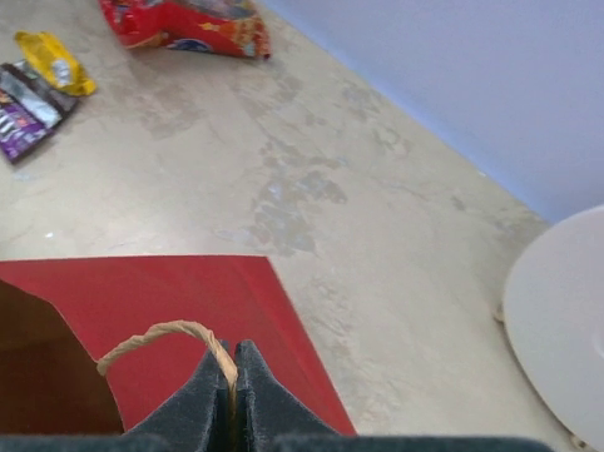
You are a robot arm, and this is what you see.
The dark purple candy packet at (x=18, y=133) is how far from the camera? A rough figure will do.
Looks like 56 cm.
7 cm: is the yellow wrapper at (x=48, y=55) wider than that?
No
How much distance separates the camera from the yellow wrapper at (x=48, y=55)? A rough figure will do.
The camera is 60 cm from the yellow wrapper at (x=48, y=55).
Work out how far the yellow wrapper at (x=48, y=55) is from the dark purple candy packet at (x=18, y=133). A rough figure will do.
The distance is about 12 cm.
